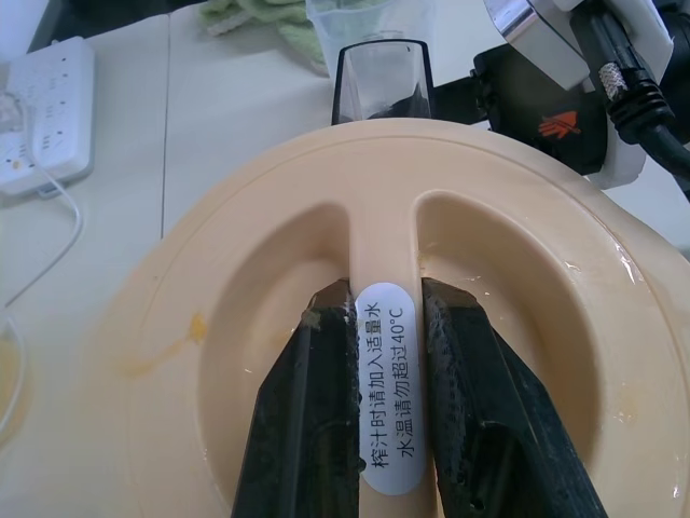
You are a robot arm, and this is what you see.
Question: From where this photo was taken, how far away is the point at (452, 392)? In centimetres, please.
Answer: 6.7 centimeters

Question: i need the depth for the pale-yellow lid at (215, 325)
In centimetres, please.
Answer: 10.4 centimeters

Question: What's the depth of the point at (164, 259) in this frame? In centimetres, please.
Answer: 11.4 centimeters

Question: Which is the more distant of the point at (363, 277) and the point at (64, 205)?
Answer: the point at (64, 205)

